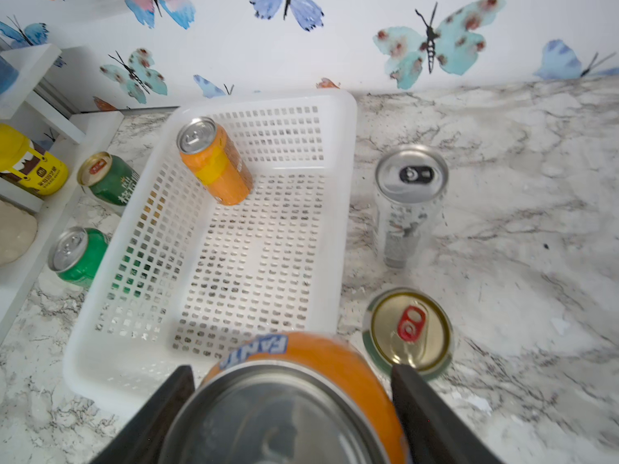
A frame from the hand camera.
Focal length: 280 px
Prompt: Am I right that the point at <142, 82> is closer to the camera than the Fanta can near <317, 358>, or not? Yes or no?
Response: No.

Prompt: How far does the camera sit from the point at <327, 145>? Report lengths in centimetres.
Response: Estimated at 38.2 cm.

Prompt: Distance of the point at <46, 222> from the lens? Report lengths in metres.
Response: Approximately 0.459 m.

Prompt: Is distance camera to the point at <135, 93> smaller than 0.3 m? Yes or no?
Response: No.

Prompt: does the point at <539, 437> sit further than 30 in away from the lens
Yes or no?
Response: No.

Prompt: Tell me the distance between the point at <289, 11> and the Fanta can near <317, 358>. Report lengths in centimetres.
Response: ~45.8 cm

